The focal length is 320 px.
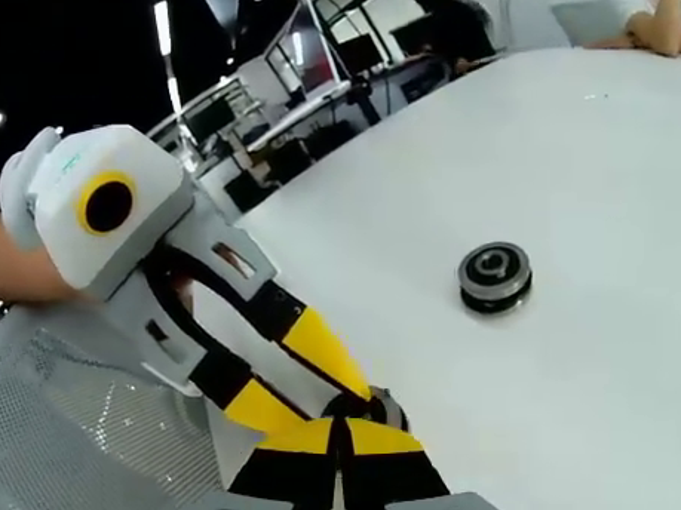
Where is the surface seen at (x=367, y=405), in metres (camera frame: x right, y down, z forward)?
(0.012, 0.066, 0.128)

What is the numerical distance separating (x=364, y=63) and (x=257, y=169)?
69.25 inches

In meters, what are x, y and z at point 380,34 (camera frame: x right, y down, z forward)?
(0.530, -2.928, 3.413)

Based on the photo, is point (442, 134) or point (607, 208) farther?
point (442, 134)

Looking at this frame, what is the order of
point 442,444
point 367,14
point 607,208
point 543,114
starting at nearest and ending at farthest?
point 442,444 < point 607,208 < point 543,114 < point 367,14

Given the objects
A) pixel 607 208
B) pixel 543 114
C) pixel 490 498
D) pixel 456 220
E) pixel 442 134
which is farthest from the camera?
pixel 442 134

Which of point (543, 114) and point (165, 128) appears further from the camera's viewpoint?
point (165, 128)

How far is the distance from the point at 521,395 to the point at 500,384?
0.039 feet

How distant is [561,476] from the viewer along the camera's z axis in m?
0.074

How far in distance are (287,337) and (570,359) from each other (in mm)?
129

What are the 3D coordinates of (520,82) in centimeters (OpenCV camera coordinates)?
(36.1, -35.1, 49.0)

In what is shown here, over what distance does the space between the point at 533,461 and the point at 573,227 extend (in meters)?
0.149

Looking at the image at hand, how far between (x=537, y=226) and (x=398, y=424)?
0.159 metres

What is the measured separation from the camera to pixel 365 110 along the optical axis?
0.754 m

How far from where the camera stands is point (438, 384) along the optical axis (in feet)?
0.458

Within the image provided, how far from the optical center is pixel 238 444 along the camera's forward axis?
0.167 m

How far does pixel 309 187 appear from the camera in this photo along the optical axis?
1.706 feet

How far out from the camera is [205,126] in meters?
3.066

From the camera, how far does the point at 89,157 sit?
0.305ft

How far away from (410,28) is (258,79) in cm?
338.3

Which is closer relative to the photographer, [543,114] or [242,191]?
[543,114]

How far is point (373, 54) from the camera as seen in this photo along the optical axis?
8.128 ft

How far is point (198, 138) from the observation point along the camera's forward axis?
3076mm
